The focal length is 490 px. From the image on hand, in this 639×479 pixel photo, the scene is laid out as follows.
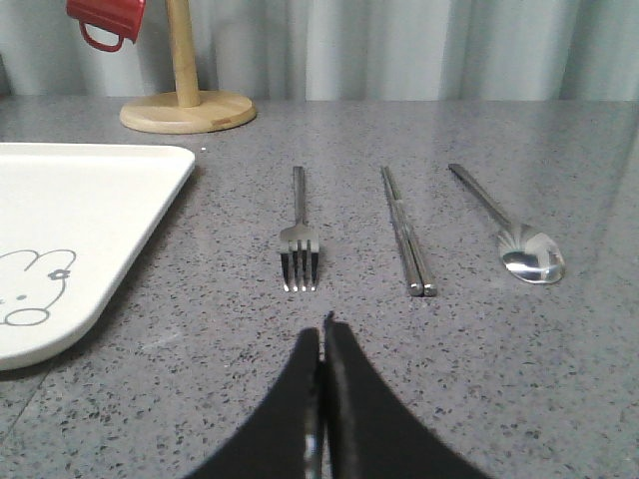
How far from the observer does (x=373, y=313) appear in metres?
0.252

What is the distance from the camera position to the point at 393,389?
20.8 cm

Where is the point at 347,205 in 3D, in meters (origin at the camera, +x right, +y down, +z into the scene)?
(0.024, -0.017, 0.367)

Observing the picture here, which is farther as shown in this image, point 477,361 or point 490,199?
point 490,199

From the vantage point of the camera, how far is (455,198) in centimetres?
38.0

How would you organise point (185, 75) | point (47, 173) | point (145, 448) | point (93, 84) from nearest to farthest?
point (145, 448) < point (47, 173) < point (185, 75) < point (93, 84)

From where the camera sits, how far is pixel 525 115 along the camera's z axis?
23.29 inches

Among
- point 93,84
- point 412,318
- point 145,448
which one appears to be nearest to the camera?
point 145,448

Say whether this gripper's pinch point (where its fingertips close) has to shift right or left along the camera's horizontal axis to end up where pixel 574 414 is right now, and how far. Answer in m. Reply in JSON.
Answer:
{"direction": "right", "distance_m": 0.100}

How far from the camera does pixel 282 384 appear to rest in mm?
86

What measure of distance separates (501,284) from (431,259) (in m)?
0.042

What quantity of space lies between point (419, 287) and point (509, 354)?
57 mm

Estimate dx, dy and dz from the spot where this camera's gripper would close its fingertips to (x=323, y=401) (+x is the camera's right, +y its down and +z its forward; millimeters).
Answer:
(-2, -1, -28)

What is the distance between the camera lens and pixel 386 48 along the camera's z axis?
623 millimetres

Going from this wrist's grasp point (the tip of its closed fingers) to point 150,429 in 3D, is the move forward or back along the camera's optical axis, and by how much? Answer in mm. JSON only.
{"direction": "forward", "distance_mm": 73}

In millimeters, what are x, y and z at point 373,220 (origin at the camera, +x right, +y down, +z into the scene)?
(40, -6, 345)

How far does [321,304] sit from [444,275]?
0.077 meters

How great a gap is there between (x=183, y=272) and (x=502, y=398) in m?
0.178

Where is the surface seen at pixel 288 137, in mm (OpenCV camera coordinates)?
(-29, -94, 508)

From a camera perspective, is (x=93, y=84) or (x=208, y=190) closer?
(x=208, y=190)

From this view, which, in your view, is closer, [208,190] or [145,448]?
[145,448]

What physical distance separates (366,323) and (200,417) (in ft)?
0.299

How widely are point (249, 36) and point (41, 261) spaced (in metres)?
0.424

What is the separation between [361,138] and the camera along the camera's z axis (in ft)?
1.663

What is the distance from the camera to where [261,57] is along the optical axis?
633 mm

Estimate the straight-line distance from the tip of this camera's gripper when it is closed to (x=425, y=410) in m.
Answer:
0.100

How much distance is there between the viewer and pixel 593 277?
28.4 centimetres
